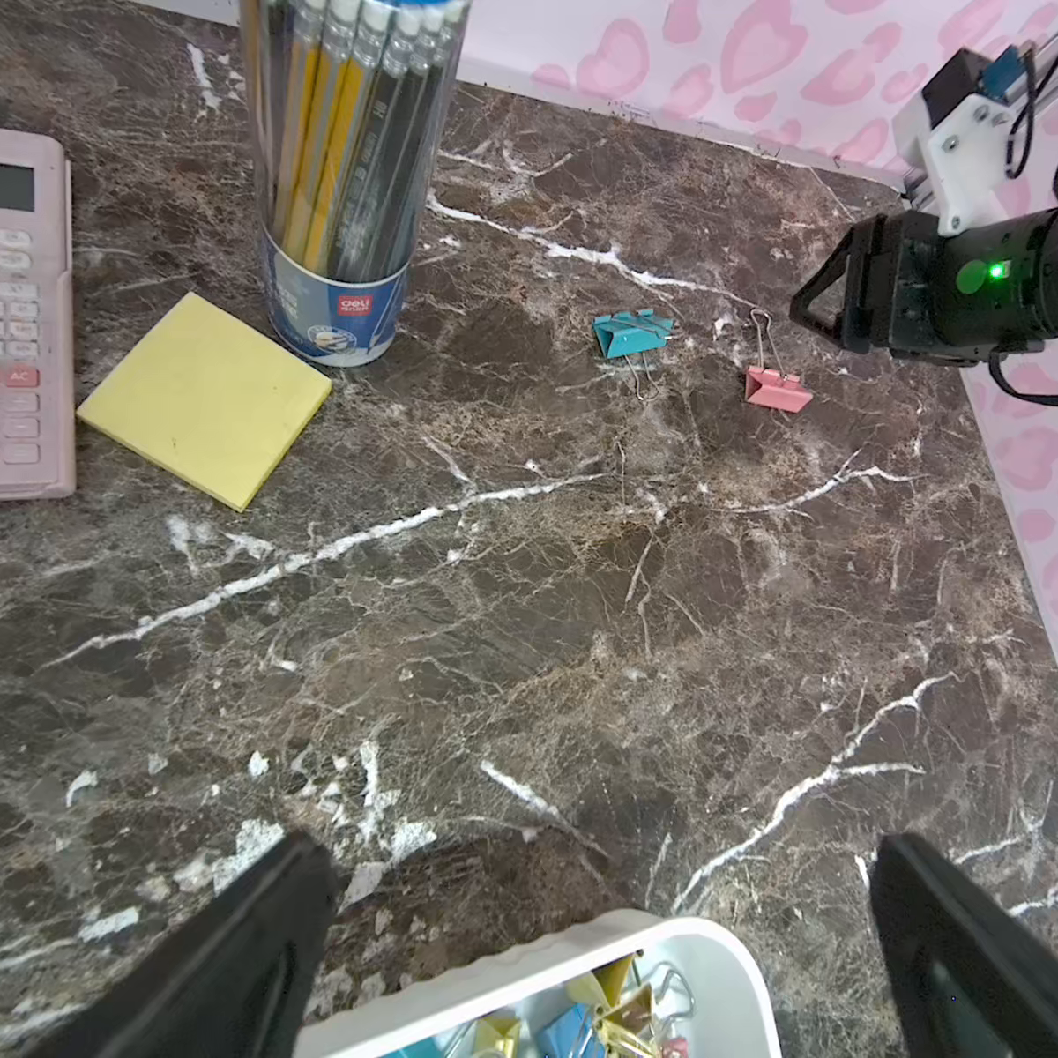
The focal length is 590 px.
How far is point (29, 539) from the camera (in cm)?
24.8
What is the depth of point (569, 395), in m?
0.382
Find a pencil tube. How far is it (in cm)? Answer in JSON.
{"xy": [330, 204], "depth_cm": 22.4}
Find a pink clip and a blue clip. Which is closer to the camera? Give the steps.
Pink clip: at (776, 391), depth ~ 44.6 cm
Blue clip: at (629, 332), depth ~ 39.4 cm
Compare the depths: 39.4 < 44.6
Closer to the camera: blue clip
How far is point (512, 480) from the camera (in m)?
0.350
